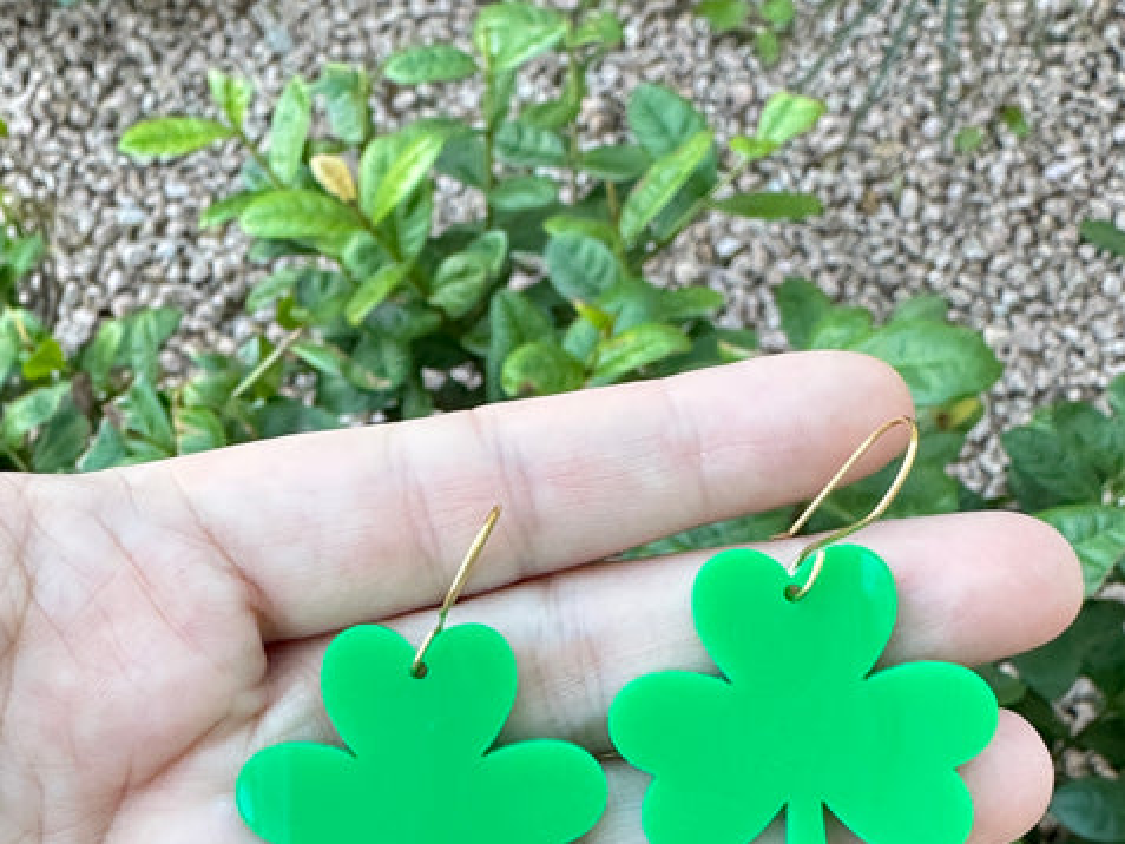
The green shamrock earring at (805,720) and the gold ear wire hook at (859,522) are 0.9 inches apart.
